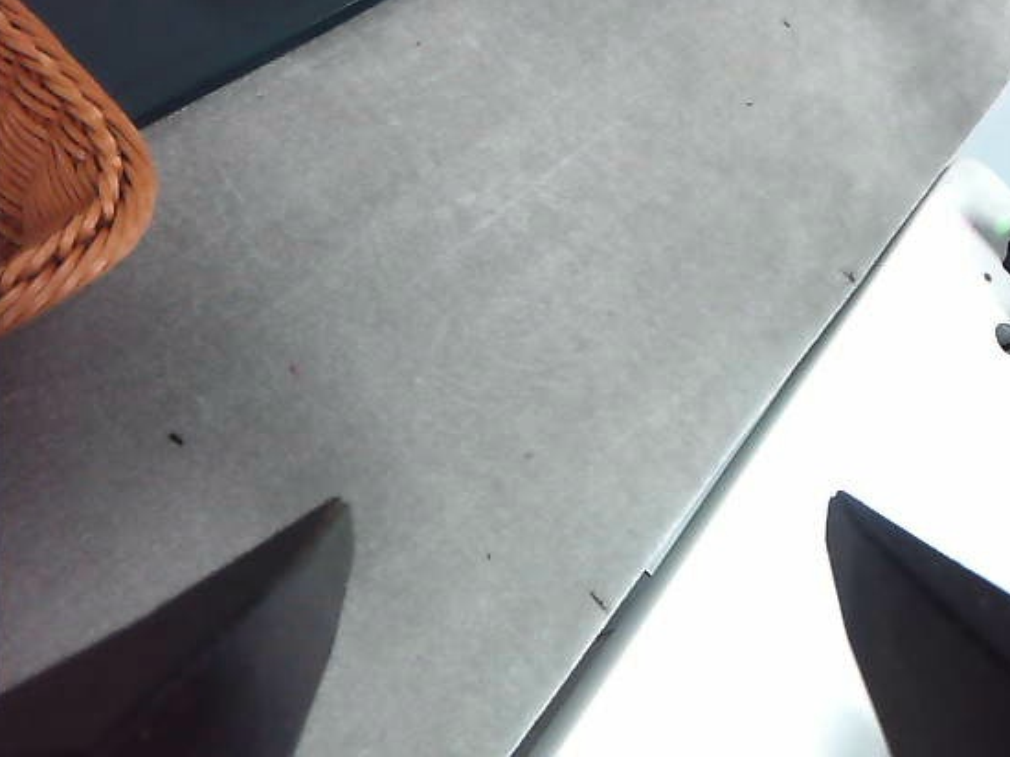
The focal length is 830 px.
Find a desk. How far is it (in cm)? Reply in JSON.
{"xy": [544, 243], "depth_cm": 36.2}
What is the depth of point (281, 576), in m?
0.098
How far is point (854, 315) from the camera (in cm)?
42.5
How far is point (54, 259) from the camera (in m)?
0.221
